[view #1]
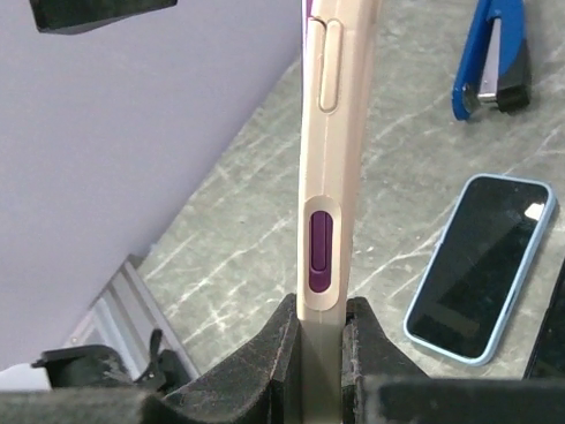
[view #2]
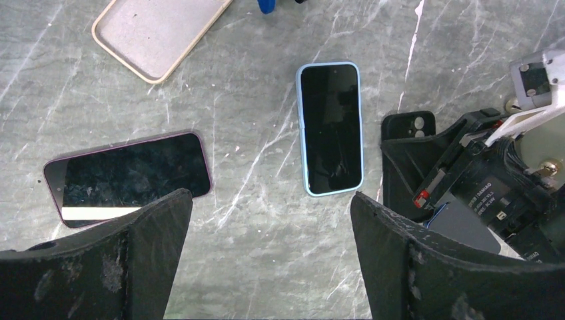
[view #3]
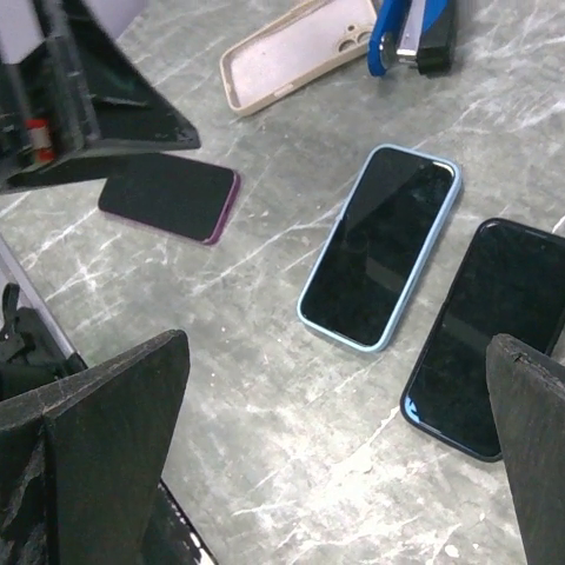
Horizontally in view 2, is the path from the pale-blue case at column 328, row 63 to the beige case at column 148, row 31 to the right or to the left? left
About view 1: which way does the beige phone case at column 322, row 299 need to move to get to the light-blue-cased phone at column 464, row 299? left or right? right
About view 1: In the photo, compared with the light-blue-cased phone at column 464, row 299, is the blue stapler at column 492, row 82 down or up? up
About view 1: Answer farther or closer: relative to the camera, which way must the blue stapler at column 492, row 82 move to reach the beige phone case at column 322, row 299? closer
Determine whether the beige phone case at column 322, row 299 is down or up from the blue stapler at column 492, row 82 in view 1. down
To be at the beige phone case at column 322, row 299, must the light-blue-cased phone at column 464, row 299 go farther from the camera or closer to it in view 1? closer
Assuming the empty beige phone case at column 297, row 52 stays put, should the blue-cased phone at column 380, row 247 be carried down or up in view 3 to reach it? up
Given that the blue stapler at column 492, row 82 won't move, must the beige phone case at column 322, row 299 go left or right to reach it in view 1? right
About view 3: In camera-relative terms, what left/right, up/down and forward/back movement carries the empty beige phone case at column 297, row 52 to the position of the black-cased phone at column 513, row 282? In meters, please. right 0.157, down 0.208 and back 0.125
